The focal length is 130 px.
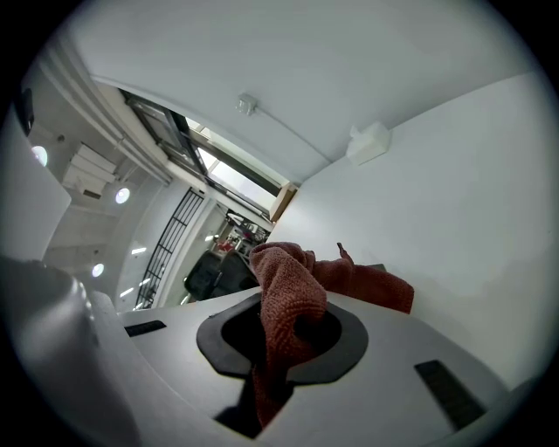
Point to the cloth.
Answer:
(288, 296)

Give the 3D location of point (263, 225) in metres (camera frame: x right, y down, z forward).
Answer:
(-0.531, 0.101, 3.614)

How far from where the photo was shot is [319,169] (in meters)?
0.68

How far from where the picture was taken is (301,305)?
0.197ft

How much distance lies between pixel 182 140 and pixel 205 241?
3.44 meters

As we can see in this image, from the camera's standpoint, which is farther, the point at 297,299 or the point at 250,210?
the point at 250,210

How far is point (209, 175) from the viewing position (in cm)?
286.7

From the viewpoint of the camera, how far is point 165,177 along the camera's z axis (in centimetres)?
370.8

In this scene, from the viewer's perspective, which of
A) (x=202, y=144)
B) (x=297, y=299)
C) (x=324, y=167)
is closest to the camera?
(x=297, y=299)

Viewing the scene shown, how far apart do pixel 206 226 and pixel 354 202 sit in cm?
482.0

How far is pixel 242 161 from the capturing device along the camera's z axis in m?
1.66

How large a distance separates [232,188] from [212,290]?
2.75 metres

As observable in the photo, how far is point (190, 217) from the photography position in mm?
4074

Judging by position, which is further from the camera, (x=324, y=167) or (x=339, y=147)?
(x=324, y=167)

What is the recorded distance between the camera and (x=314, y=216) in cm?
42.1

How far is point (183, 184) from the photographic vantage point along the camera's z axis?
4.07 metres

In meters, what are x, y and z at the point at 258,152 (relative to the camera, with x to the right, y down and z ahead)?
(-0.152, -0.449, 0.785)

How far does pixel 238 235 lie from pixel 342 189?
12.169ft
